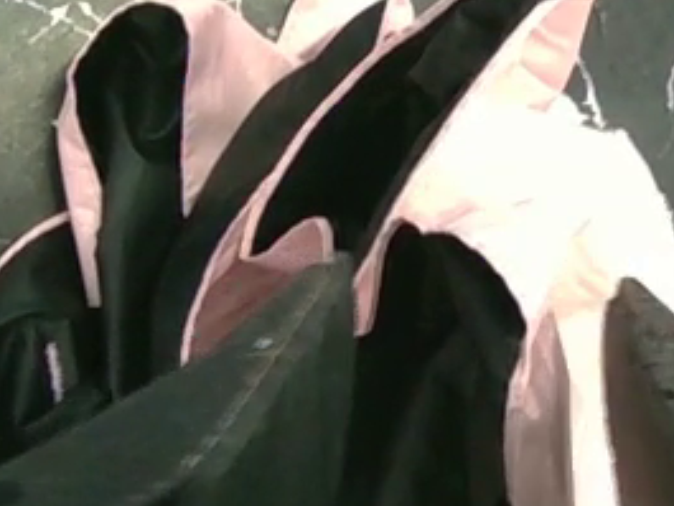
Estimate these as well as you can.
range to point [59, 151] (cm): 25.0
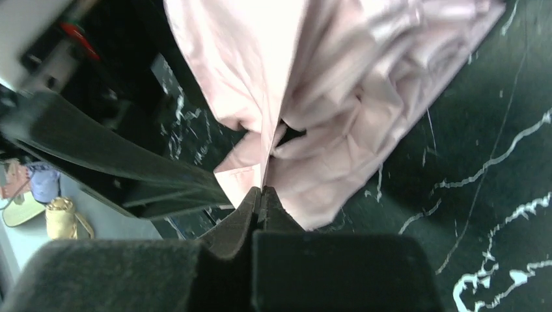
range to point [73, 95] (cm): 14.4
